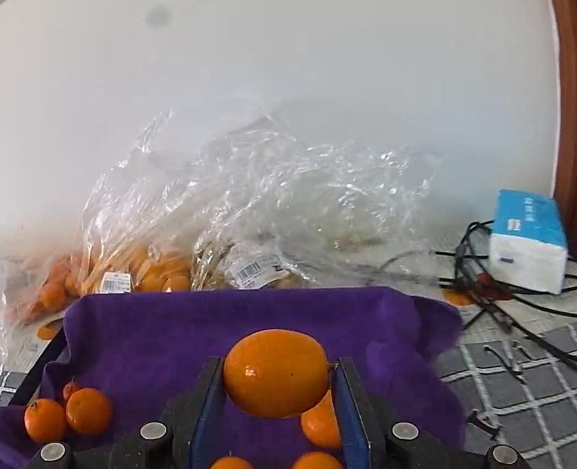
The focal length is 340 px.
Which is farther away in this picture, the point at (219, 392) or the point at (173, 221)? The point at (173, 221).
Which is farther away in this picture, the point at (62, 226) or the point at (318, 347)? The point at (62, 226).
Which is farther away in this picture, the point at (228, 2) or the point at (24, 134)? The point at (24, 134).
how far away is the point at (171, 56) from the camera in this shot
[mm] 358mm.
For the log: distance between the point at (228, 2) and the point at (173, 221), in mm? 278mm.
